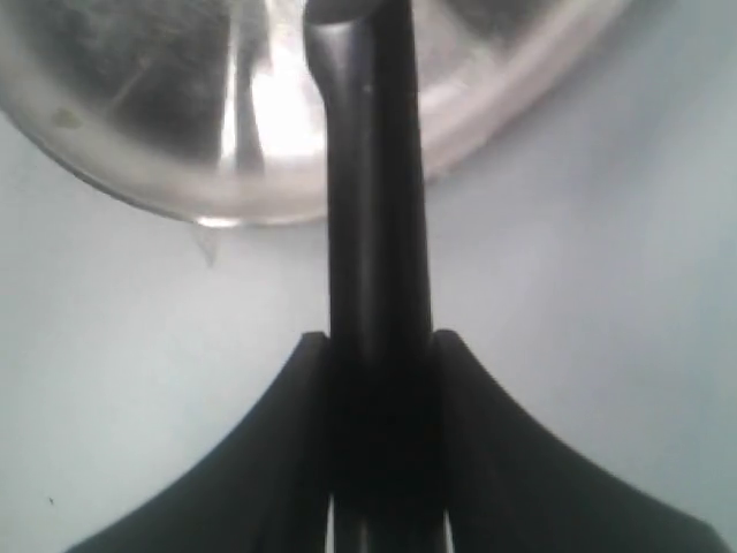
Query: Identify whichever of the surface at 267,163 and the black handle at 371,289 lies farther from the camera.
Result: The surface at 267,163
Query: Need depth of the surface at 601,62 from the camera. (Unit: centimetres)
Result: 16.1 cm
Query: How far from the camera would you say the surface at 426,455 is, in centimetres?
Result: 10.3 cm
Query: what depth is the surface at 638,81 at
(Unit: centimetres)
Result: 15.9 cm
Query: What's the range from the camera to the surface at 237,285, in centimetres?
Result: 20.6 cm
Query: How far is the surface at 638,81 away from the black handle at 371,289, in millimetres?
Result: 107 mm
